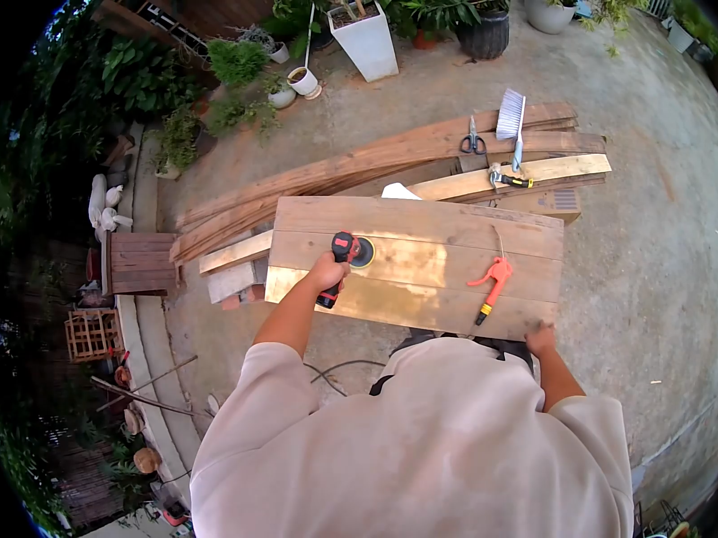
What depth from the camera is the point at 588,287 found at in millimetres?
1045

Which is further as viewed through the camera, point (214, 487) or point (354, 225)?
point (354, 225)

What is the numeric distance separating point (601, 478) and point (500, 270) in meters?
0.588

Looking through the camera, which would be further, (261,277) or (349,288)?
(261,277)

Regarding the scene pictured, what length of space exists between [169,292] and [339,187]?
2327 millimetres

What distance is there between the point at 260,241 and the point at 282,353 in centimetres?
87.7

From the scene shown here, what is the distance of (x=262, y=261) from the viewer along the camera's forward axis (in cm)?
131.8

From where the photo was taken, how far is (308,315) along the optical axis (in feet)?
1.711

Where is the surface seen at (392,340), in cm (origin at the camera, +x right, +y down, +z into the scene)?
(18.1, 39.5, 147.8)

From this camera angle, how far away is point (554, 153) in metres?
0.765

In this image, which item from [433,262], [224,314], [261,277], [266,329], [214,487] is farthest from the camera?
[224,314]

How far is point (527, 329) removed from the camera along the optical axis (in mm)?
644

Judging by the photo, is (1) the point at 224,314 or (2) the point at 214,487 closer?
(2) the point at 214,487

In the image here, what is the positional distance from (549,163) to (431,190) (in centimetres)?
46.0

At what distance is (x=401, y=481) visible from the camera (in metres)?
0.186

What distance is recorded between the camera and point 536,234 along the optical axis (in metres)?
0.645

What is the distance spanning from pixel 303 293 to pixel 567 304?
49.78 inches

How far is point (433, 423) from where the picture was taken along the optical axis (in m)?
0.260

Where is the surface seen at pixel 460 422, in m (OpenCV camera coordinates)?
(0.108, 0.166, 0.252)

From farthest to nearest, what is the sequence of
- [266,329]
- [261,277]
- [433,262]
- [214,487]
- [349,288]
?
[261,277] → [349,288] → [433,262] → [266,329] → [214,487]

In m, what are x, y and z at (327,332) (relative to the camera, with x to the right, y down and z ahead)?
(-0.197, 0.387, 1.646)

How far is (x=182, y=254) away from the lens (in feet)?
4.026

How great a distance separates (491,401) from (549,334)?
15.21 inches
